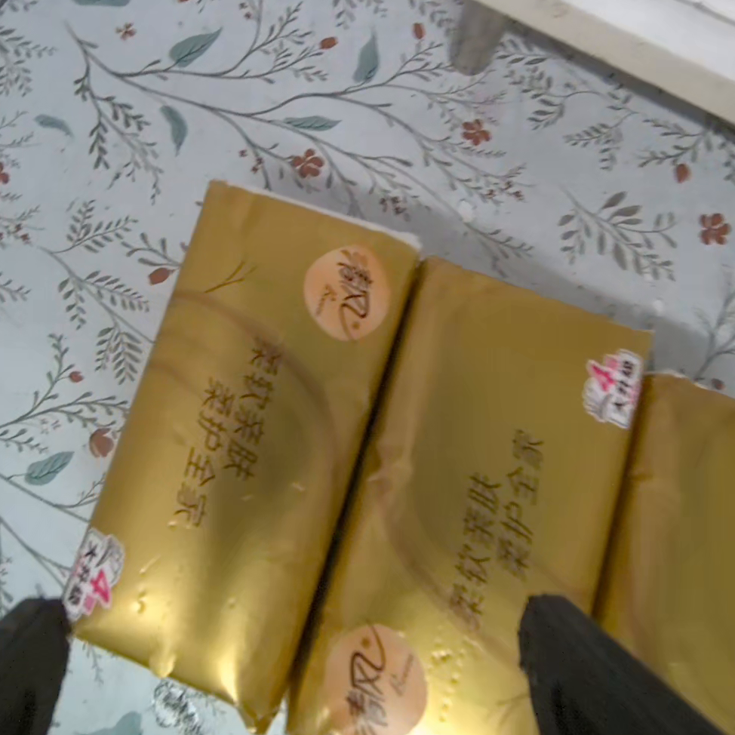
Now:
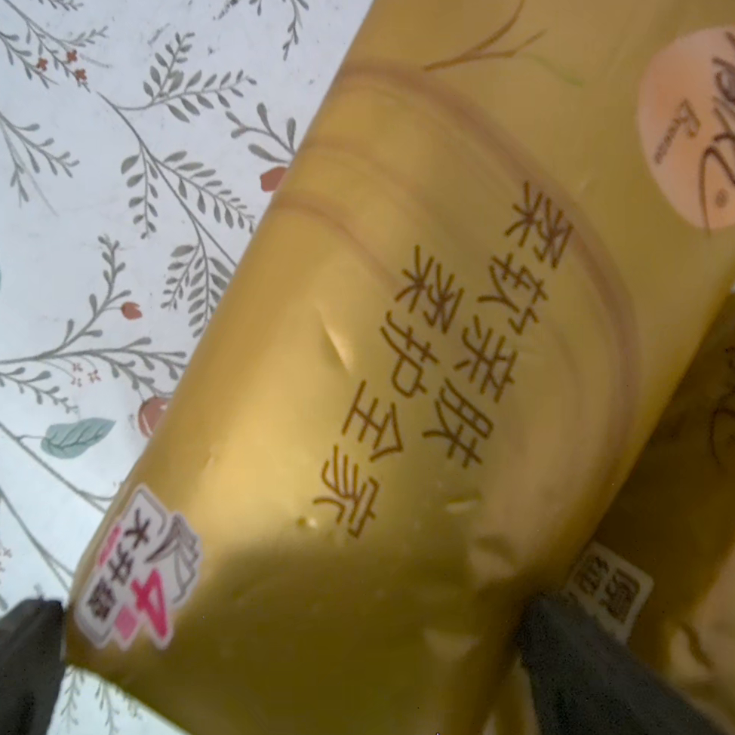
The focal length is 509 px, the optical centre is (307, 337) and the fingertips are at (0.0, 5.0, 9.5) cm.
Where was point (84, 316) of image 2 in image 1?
[44, 387]
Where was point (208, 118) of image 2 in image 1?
[110, 248]
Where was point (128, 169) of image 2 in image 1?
[63, 288]
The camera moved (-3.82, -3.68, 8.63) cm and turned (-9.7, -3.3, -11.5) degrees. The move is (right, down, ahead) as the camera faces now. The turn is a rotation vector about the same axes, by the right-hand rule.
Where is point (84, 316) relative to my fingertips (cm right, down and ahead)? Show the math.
Same point in image 1: (44, 387)
Lens distortion: small, but non-square pixels can throw off triangulation
Estimated depth ≈ 16.0 cm
Right of the camera = (x − centre x) × depth / focal length = (84 − 307) × 16.0 / 509 = -7.0 cm
Down from the camera = (y − centre y) × depth / focal length = (316 − 337) × 16.0 / 509 = -0.7 cm
Offset = (right, down, depth) − fingertips = (-7.0, -0.7, 16.0) − (0.0, 5.0, 9.5) = (-7.0, -5.7, 6.5) cm
Between the fingers? no
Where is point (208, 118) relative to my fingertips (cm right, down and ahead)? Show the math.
Same point in image 1: (110, 248)
Lens distortion: small
Corrected for the turn = (110, 248) rotated by (9.7, 3.3, 11.5) degrees = (165, 122)
Disparity in x = 165 − 208 = -43 px
Pixels from centre = 165 − 307 = -142 px
Depth = (focal length × move right − pixels from centre × move ahead) / disparity = (509 × (-3.82) − (-142) × 8.63) / (-43) = (-1944.38 − (-1225.46)) / (-43) = -718.92 / (-43) = 16.7 cm
Right of the camera ≈ -3.2 cm
Down from the camera ≈ -6.8 cm
Offset = (right, down, depth) − fingertips = (-3.2, -6.8, 16.7) − (0.0, 5.0, 9.5) = (-3.2, -11.8, 7.2) cm
Between the fingers? no
